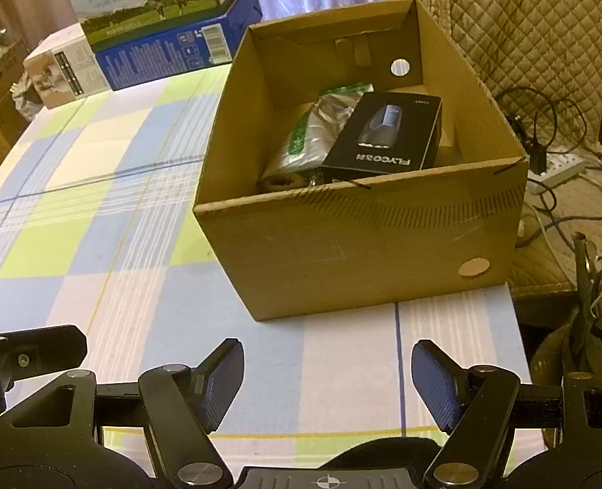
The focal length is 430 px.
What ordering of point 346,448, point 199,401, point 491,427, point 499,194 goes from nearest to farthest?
point 491,427
point 199,401
point 499,194
point 346,448

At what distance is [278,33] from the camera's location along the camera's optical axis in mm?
487

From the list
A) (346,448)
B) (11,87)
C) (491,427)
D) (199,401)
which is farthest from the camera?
(11,87)

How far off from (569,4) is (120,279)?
2.961 ft

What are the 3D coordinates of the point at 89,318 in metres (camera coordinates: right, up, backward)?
(-0.216, -0.075, -0.404)

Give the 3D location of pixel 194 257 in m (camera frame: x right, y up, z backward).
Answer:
(-0.106, -0.013, -0.427)

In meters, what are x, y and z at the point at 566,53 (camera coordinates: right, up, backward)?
(0.541, 0.397, -0.715)

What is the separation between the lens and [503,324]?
30.3 cm

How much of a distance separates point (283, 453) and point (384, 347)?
0.354 ft

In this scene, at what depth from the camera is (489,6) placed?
68.0 cm

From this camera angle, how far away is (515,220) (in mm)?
267

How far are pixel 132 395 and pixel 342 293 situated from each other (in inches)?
9.92

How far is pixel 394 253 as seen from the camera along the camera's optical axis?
0.292 meters

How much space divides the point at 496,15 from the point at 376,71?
38.5cm

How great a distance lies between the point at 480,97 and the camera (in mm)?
298

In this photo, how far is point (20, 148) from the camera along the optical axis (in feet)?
2.387

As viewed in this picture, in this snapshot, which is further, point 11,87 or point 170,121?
point 11,87

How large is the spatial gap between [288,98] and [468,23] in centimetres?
43.3

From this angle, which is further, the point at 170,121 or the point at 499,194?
the point at 170,121

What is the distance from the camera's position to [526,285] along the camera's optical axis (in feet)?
2.207

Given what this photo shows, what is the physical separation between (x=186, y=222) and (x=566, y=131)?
83.3 cm

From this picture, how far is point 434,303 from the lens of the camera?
13.00 inches
